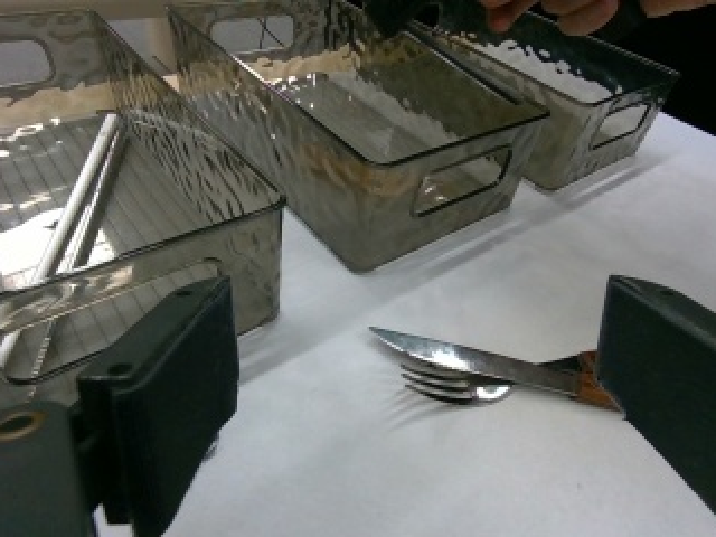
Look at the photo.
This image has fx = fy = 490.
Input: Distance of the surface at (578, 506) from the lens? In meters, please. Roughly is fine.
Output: Approximately 0.20 m.
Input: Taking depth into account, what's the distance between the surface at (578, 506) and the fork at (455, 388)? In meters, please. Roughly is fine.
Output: roughly 0.07 m
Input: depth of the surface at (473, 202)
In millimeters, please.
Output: Its depth is about 318 mm.
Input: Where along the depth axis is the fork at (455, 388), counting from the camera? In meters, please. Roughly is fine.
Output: I'd estimate 0.24 m.
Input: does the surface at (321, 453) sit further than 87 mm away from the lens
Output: yes
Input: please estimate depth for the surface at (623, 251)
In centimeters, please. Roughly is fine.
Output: Around 34 cm.
